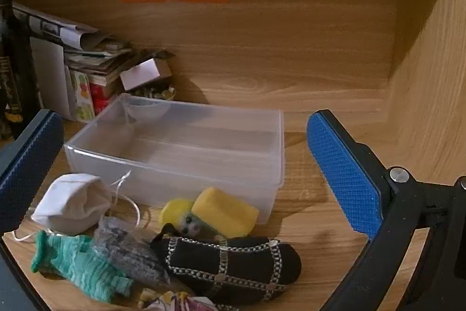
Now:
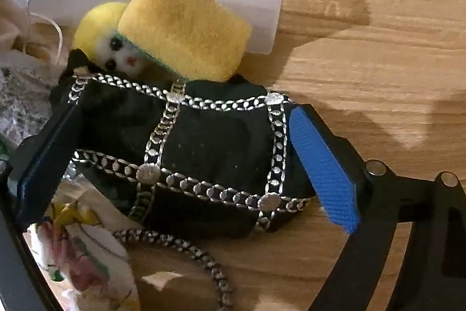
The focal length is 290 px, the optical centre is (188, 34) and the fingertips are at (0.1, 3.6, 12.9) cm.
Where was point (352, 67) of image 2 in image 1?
[313, 227]
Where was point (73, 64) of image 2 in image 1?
[164, 231]
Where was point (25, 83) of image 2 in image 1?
[135, 238]
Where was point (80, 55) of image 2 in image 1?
[170, 226]
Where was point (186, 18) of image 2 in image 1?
[226, 207]
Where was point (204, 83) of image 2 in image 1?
[237, 239]
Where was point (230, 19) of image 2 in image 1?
[248, 207]
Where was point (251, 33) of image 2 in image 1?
[258, 213]
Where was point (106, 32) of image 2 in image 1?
[184, 214]
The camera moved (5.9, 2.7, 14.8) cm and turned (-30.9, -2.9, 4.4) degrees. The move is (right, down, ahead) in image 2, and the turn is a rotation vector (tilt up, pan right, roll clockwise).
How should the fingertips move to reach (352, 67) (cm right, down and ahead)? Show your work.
Match in image 1: (313, 227)
Lens distortion: too large to triangulate
Depth ≈ 15.9 cm
Right of the camera ≈ 10.3 cm
Down from the camera ≈ 2.1 cm
From the fingertips = (right, down, depth) - fingertips = (10.3, 2.1, 15.9) - (0.1, 3.6, 12.9) = (10.2, -1.5, 3.0) cm
Would closing now pinch that exact spot? no
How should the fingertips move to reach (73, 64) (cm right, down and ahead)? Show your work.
Match in image 1: (164, 231)
Lens distortion: significant, but it mostly cancels in the depth
With the camera's turn undone = (164, 231) rotated by (30.9, 2.9, -4.4) degrees = (189, 51)
Shift in x = 189 - 73 = 116 px
Pixels from centre = 189 - 188 = 1 px
Depth = (focal length * move right - pixels from centre * move ahead) / shift = (290 * 5.9 - 1 * 14.8) / 116 = (1711 - 14.8) / 116 = 1696.2 / 116 = 14.6 cm
Right of the camera ≈ -6.2 cm
Down from the camera ≈ 1.6 cm
From the fingertips = (right, down, depth) - fingertips = (-6.2, 1.6, 14.6) - (0.1, 3.6, 12.9) = (-6.3, -2.0, 1.7) cm
Would closing now pinch that exact spot? no
